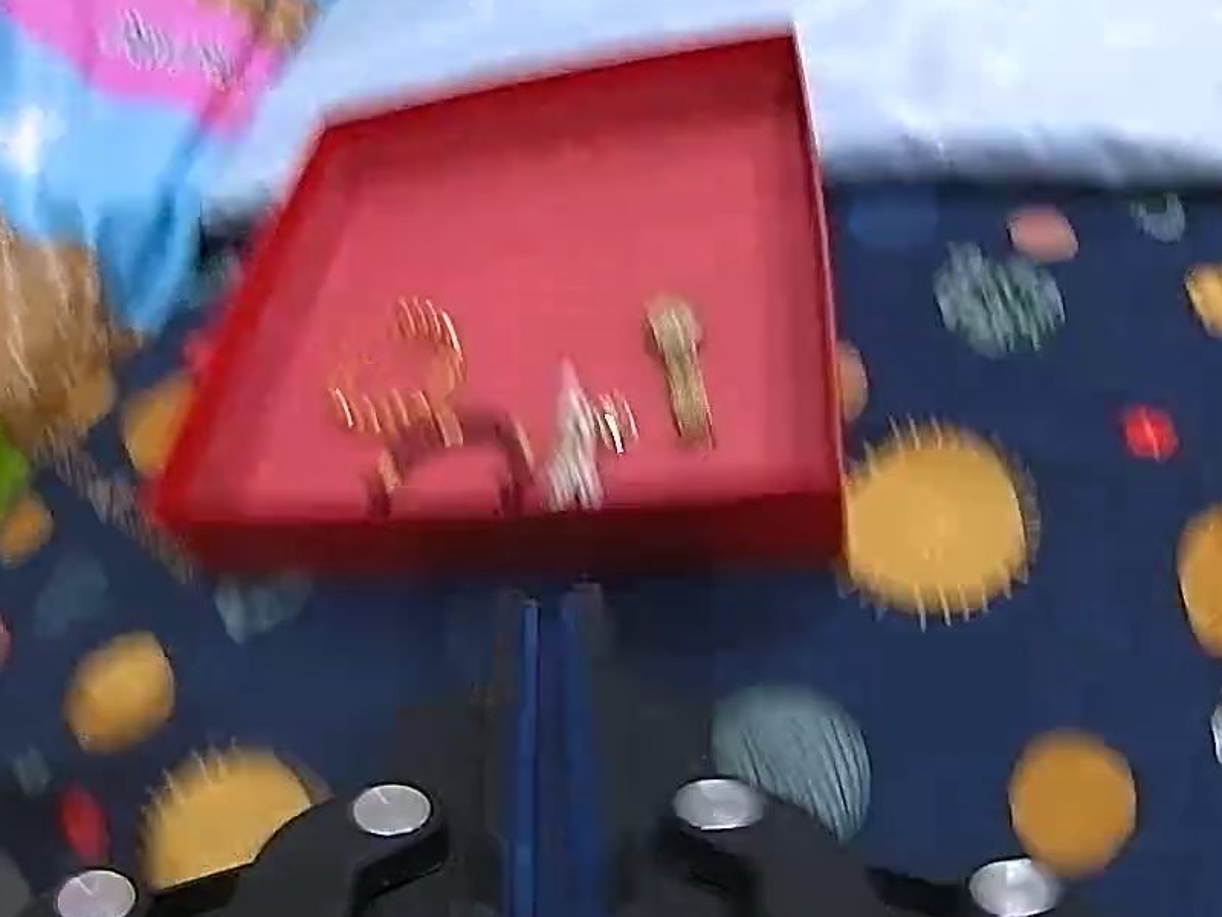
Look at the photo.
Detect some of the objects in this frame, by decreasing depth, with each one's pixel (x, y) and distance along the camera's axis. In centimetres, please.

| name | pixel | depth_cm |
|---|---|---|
| red box | [544, 214] | 43.3 |
| brown bracelet | [446, 430] | 36.4 |
| silver hair clip | [587, 425] | 33.6 |

